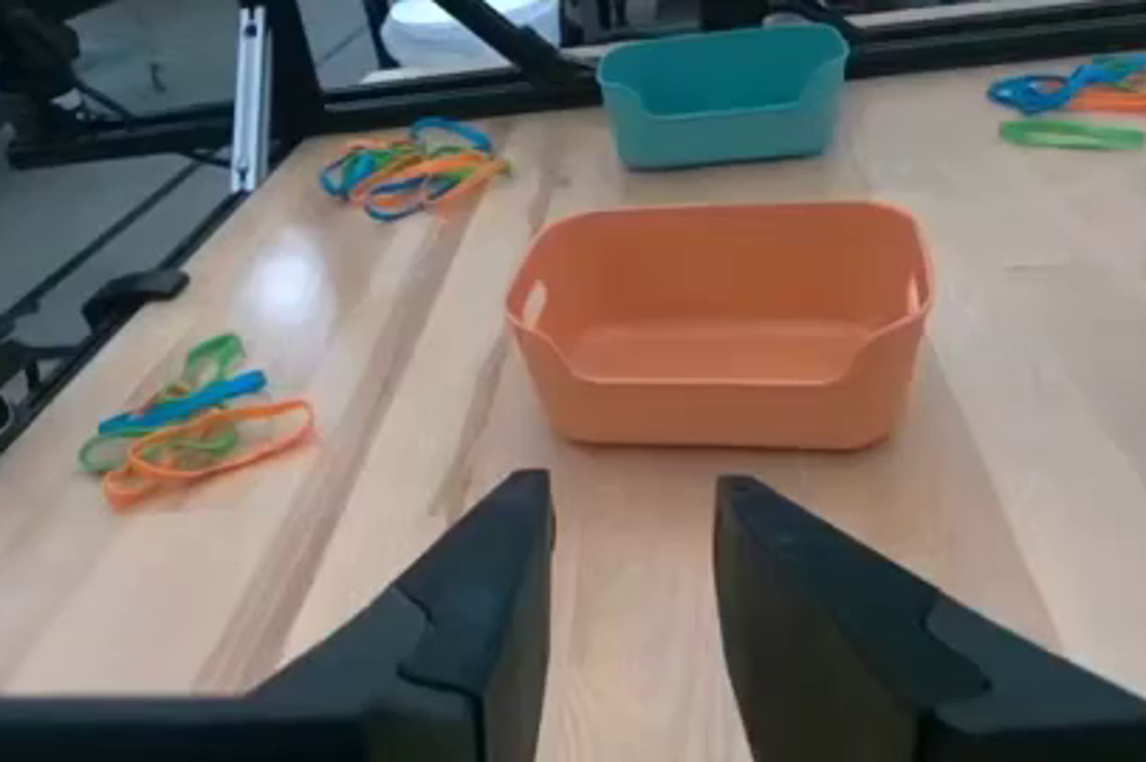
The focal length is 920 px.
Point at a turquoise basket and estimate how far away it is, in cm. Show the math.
Location: (740, 117)
Endpoints: (607, 107), (841, 86)
Size in pixels = √((841 − 607)² + (107 − 86)²) = 235 px
Physical size ≈ 14.1 cm
Distance from the camera = focal length × physical size ÷ size in pixels = 920 × 14.1 ÷ 235 = 55.2 cm
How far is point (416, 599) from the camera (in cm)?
7.1
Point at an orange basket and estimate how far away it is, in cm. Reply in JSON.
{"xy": [715, 320], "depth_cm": 41.0}
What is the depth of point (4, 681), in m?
0.30
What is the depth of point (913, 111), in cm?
62.0
